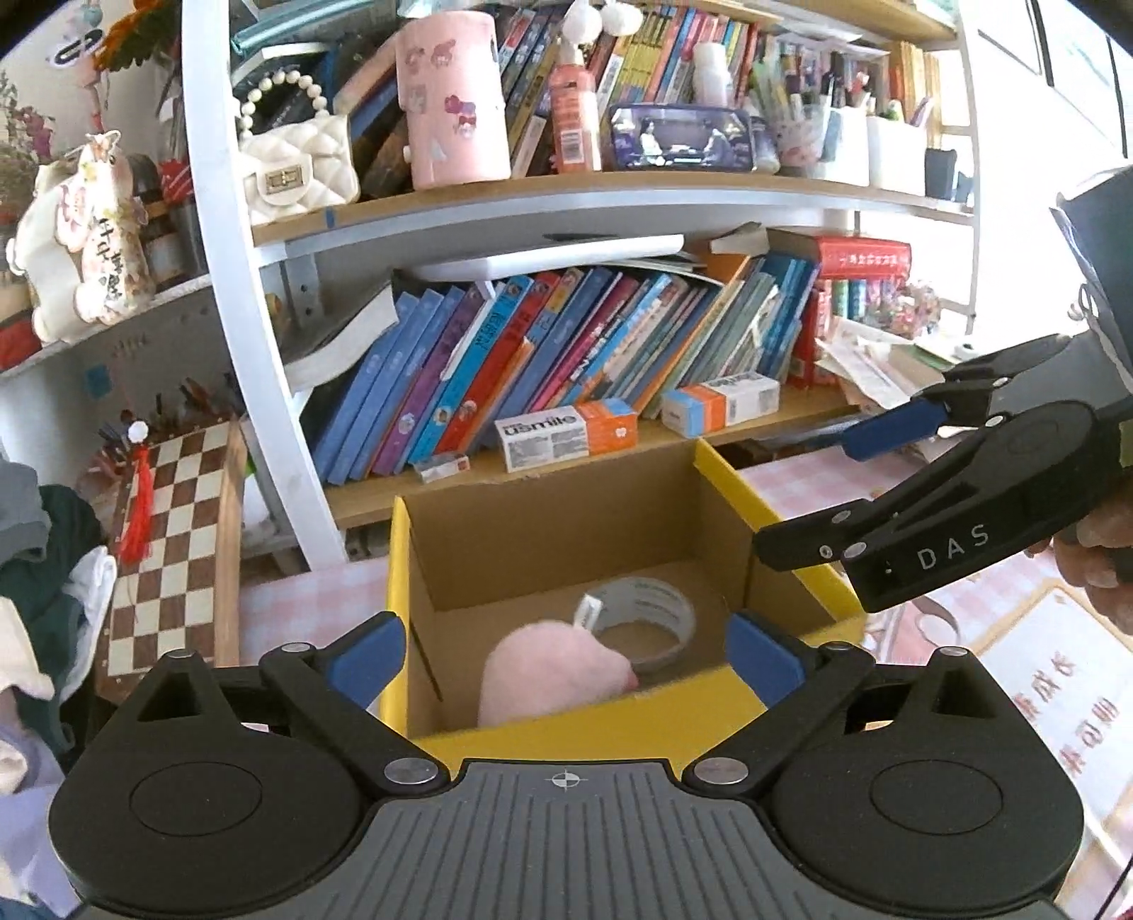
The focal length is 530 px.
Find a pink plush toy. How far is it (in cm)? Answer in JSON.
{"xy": [544, 669], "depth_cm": 27.2}
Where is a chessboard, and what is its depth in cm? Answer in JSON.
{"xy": [178, 599], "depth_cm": 34.9}
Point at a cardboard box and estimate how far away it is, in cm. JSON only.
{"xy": [486, 560], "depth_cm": 41.5}
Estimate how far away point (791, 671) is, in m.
0.095
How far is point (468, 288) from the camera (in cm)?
51.8
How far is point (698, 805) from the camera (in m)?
0.053
